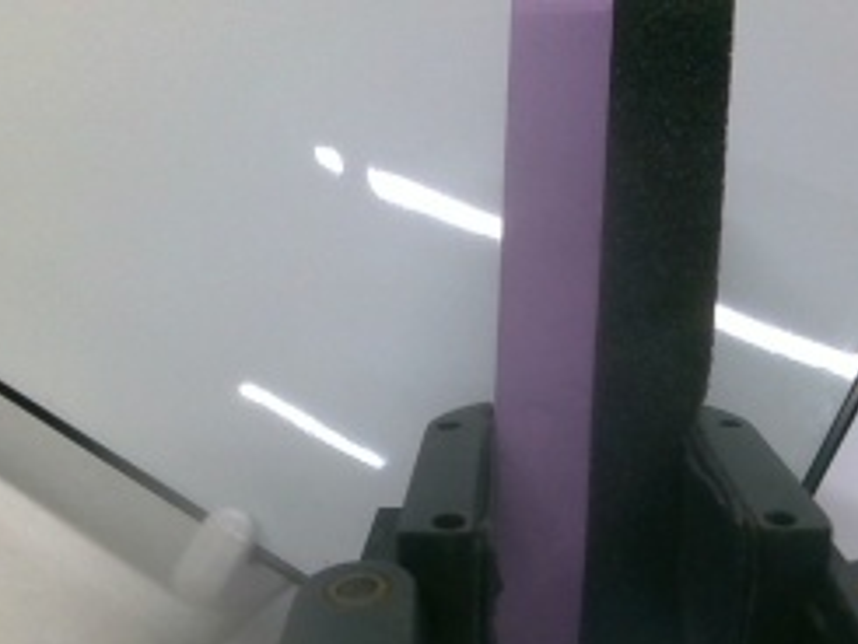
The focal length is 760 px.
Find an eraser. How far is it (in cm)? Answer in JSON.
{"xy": [614, 351], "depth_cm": 12.0}
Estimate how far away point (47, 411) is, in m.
0.187
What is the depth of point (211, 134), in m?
0.185
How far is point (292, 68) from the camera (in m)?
0.184
